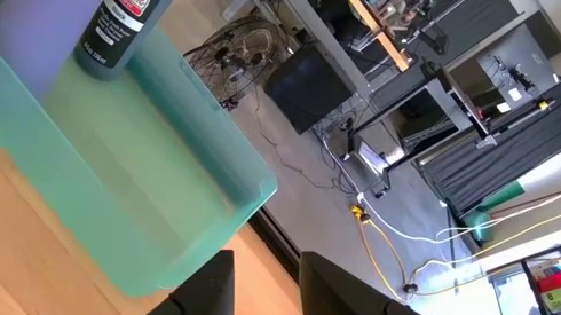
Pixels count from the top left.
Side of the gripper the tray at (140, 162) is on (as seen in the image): left
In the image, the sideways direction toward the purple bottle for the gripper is left.
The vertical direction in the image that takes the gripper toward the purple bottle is up.
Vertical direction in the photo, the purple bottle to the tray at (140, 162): down.
